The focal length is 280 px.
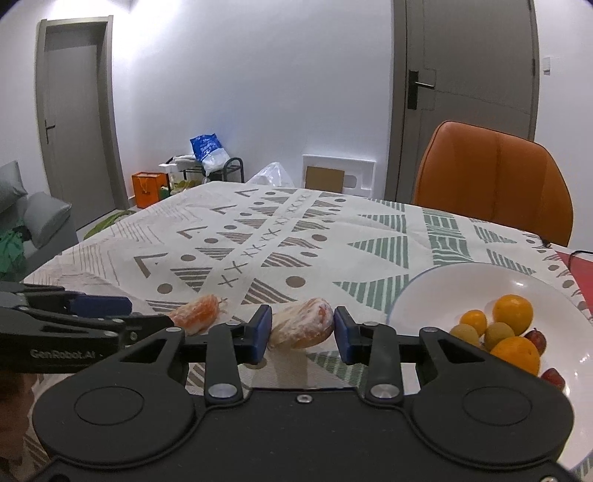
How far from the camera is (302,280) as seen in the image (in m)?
0.27

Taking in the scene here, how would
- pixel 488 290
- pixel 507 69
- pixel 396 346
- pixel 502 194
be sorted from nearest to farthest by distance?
pixel 396 346 → pixel 488 290 → pixel 502 194 → pixel 507 69

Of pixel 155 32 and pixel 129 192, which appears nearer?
pixel 155 32

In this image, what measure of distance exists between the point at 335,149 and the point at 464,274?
1.54m

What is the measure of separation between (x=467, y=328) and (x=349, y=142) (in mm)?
1567

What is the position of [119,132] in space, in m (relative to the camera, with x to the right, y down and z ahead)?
(-1.775, -1.077, 2.069)

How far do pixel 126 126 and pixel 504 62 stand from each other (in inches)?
120.41

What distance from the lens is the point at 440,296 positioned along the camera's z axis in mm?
208

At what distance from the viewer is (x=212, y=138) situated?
1836mm

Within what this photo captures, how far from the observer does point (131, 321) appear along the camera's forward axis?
0.462 ft

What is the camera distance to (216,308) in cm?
22.0

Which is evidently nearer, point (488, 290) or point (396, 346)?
point (396, 346)

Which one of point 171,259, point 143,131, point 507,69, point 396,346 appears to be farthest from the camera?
point 143,131

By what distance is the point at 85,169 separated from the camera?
1.91 meters

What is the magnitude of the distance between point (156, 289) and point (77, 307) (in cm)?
10.3

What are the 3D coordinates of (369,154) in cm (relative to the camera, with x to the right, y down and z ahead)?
(38.7, -54.0, 156.4)

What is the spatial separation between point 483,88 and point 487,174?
101.5cm

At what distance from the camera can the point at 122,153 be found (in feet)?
7.14

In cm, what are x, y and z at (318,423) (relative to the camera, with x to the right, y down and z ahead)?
(0.3, 3.6, 4.7)

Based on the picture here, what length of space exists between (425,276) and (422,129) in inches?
57.62

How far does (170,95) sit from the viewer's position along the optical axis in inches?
72.16

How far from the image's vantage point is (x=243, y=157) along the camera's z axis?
1.88m

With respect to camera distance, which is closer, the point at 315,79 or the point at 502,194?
the point at 502,194
